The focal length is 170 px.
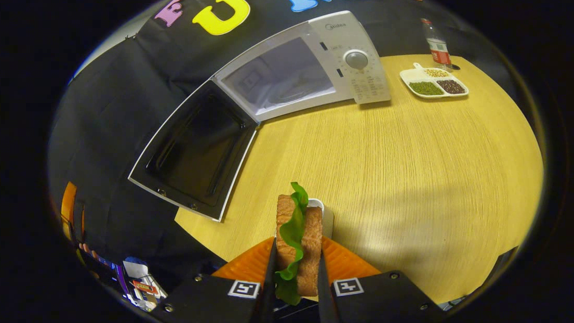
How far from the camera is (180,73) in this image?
702 millimetres

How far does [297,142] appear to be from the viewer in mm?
375

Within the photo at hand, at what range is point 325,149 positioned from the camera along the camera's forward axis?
318 millimetres

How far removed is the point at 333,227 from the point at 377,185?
0.10 metres

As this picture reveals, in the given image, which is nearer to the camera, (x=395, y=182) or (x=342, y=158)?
(x=395, y=182)

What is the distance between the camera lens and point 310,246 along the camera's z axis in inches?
4.29

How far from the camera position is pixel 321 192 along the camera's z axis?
26.6 cm

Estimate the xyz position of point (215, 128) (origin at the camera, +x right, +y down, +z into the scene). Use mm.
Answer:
(-179, -95, 385)

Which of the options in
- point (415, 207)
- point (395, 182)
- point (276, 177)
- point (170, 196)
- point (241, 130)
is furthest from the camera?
point (241, 130)

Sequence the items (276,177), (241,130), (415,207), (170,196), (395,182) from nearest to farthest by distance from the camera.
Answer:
(415,207), (395,182), (170,196), (276,177), (241,130)

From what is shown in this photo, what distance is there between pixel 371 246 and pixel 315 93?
0.39 meters

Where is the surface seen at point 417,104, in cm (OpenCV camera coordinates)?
(27.3, -14.2, 25.1)

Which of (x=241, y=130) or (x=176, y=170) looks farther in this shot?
(x=241, y=130)

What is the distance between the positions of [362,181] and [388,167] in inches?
1.96

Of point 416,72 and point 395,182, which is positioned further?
point 416,72

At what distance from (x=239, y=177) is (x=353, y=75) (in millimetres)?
370

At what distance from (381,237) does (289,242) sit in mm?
147

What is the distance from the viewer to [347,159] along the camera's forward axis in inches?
10.90

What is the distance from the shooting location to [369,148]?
0.868ft

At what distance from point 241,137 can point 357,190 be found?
0.34 meters

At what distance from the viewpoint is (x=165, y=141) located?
266 millimetres

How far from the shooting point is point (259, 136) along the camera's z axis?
0.48 m

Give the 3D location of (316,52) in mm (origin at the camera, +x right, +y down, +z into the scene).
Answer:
(54, -243, 256)
